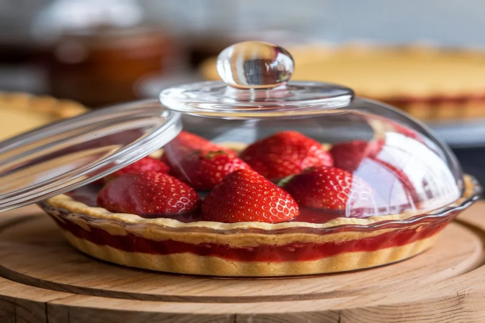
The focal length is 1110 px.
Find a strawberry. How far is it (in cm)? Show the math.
Pixel: (148, 195)
Edges: (99, 194), (198, 196)
Apparent size = √((198 - 99)² + (196 - 194)²) = 99 px
Real size ≈ 4.3 cm
Distance = focal length · real size / apparent size = 1110 · 4.3 / 99 = 48.2 cm
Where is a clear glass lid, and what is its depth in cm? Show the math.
Pixel: (289, 152)
Edges: (105, 181), (458, 163)
Apparent size = √((458 - 105)² + (181 - 163)²) = 353 px
Real size ≈ 15.7 cm
Distance = focal length · real size / apparent size = 1110 · 15.7 / 353 = 49.4 cm
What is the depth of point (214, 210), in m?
0.47
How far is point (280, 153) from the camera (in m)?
0.51
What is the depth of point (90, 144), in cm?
49.3
